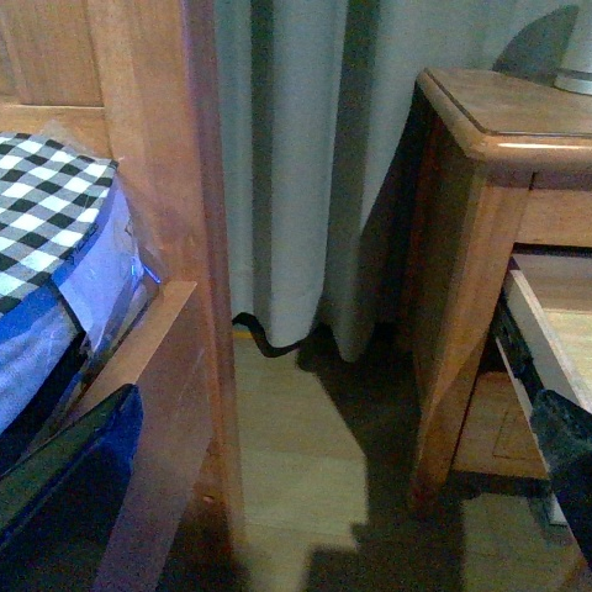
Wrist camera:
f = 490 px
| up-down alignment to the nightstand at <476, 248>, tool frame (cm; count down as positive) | 9.9 |
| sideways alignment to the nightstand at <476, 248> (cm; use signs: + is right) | 14.9 |
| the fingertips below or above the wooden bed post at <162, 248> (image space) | below |
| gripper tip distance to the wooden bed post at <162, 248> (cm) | 27.9 |
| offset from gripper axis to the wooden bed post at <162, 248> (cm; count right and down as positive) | -10.1, 7.4 |
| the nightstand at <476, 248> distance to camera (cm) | 41.7 |
